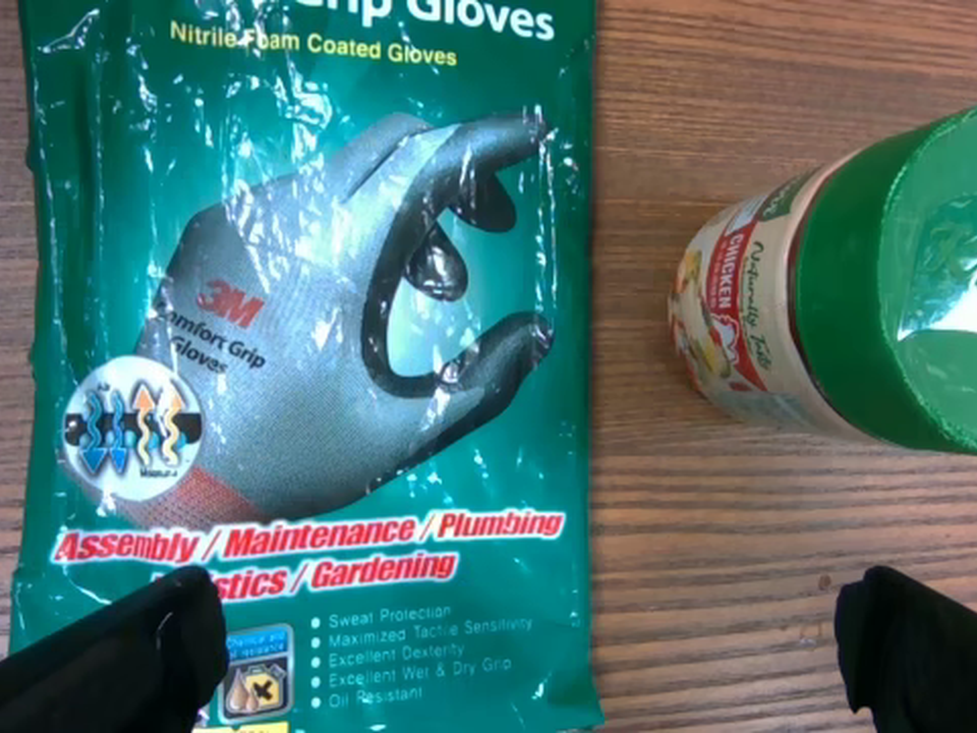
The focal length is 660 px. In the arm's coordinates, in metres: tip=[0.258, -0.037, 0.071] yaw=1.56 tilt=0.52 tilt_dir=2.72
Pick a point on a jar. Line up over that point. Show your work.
Jar: at (927, 275)
Going straight down, the gripper lands at: (472, 507)
Offset right in the image ≈ 0.071 m
Offset up in the image ≈ 0.052 m
Image right, in the arm's axes = (cos(yaw), sin(yaw)) = (cos(1.56), sin(1.56)) = (0.011, 1.000)
Image up, in the arm's axes = (-sin(yaw), cos(yaw)) = (-1.000, 0.011)
Move = offset right × image right + offset up × image up = 0.071 × (0.011, 1.000) + 0.052 × (-1.000, 0.011) = (-0.051, 0.072) m
New position = tip + move = (0.258, -0.037) + (-0.051, 0.072) = (0.207, 0.035) m
Distance to move = √((-0.051)² + 0.072²) = 0.088 m
Lined up before moving (within 0.02 m)? 0.088 ≥ 0.02, so no
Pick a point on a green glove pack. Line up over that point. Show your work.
Green glove pack: at (296, 306)
Going straight down, the gripper lands at: (472, 507)
Offset right in the image ≈ -0.043 m
Offset up in the image ≈ 0.049 m
Image right, in the arm's axes = (cos(yaw), sin(yaw)) = (cos(1.56), sin(1.56)) = (0.011, 1.000)
Image up, in the arm's axes = (-sin(yaw), cos(yaw)) = (-1.000, 0.011)
Move = offset right × image right + offset up × image up = -0.043 × (0.011, 1.000) + 0.049 × (-1.000, 0.011) = (-0.049, -0.042) m
New position = tip + move = (0.258, -0.037) + (-0.049, -0.042) = (0.209, -0.079) m
Distance to move = √((-0.049)² + (-0.042)²) = 0.065 m
Lined up before moving (within 0.02 m)? 0.065 ≥ 0.02, so no
